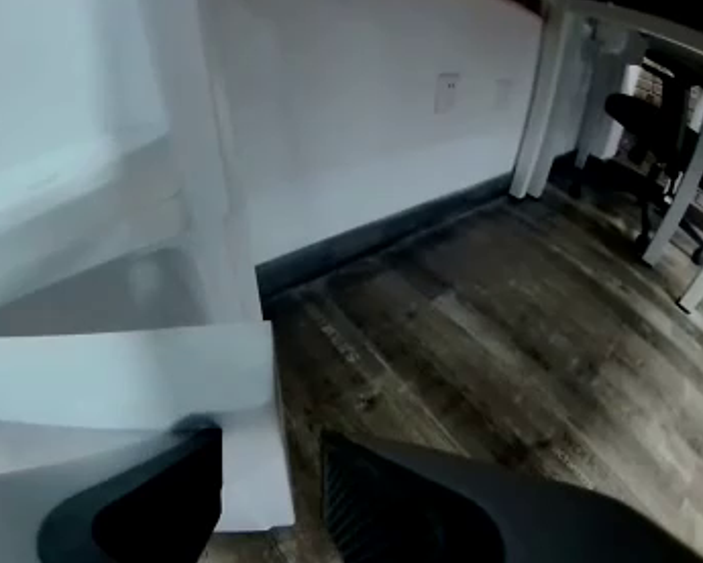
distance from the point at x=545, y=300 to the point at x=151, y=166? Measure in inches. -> About 33.6in.
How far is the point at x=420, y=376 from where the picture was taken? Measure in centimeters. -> About 55.7cm.
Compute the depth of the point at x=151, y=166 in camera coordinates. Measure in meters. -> About 0.124m.
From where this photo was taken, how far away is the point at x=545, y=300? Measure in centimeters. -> About 74.3cm.
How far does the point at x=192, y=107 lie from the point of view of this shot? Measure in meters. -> About 0.126m.
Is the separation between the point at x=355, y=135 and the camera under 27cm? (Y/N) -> N.
